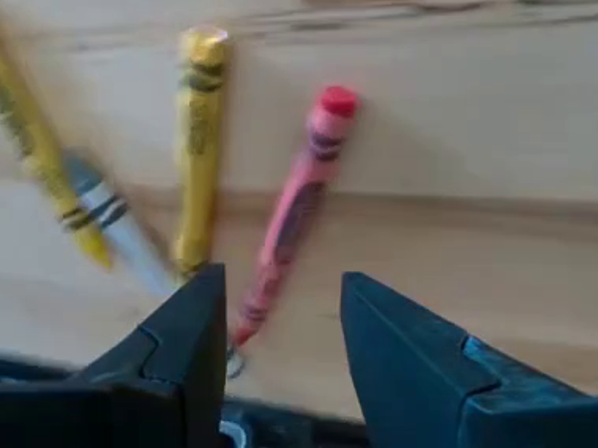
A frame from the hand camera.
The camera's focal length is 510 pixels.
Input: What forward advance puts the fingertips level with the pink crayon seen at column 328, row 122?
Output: Roughly 0.015 m ahead of the tips.
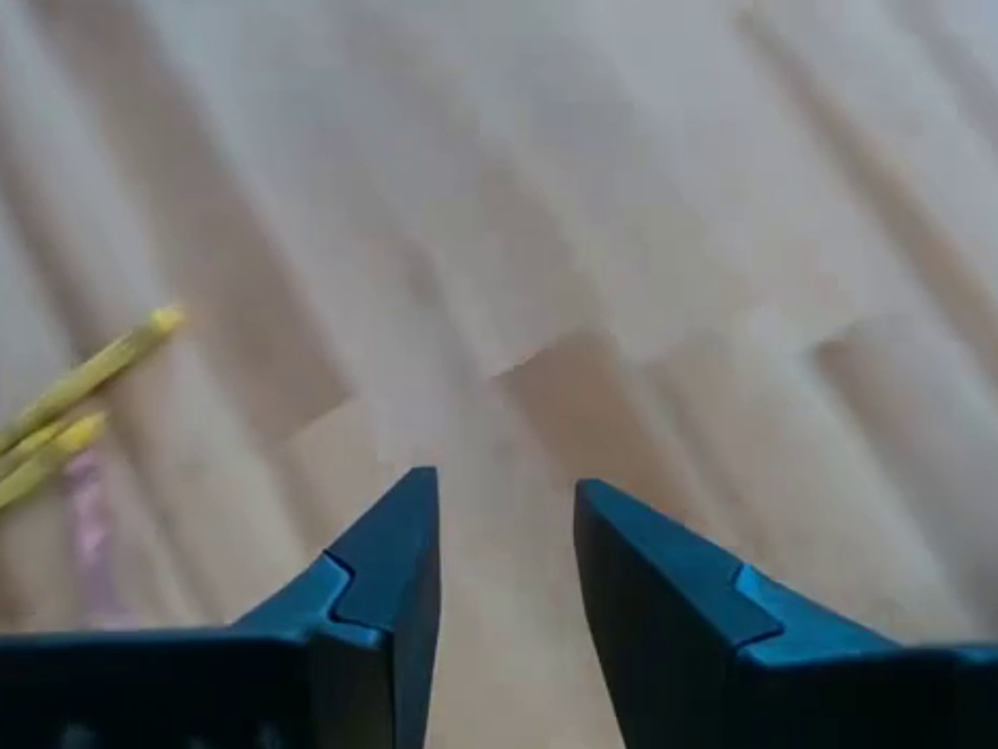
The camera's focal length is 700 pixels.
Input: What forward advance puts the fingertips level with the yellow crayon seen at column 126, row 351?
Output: Roughly 0.140 m ahead of the tips.
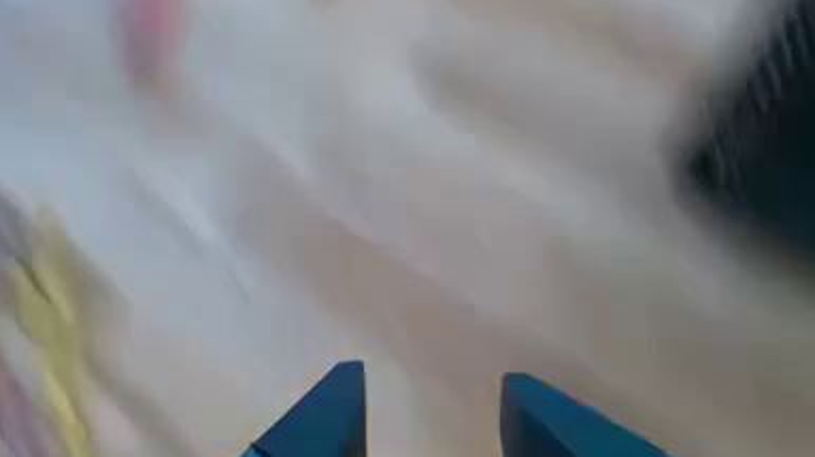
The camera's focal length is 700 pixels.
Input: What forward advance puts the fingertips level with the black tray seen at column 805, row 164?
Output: Roughly 0.129 m ahead of the tips.
